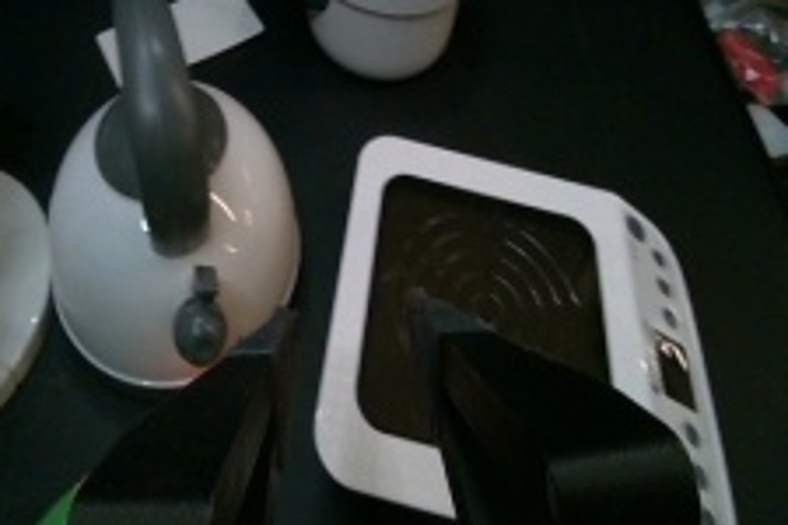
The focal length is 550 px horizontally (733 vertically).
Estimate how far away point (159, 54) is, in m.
0.204
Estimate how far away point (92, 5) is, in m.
0.414
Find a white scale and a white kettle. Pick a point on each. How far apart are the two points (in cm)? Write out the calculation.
White scale: pixel (541, 313), depth ≈ 27.0 cm
White kettle: pixel (152, 208), depth ≈ 20.9 cm
Offset across the image ≈ 17.7 cm
Depth offset = 27.0 − 20.9 = 6.1 cm
Total distance = √(offset across the image² + depth offset²) = √(17.7² + 6.1²) = 18.7 cm
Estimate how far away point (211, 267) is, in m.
0.220
